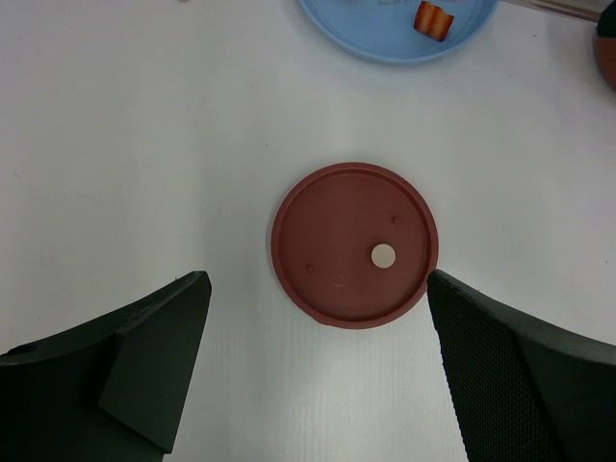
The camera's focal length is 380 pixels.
The span of the lid located at (356, 241) from edge to edge is 144 millimetres.
The depth of the lid located at (356, 241) is 333 millimetres.
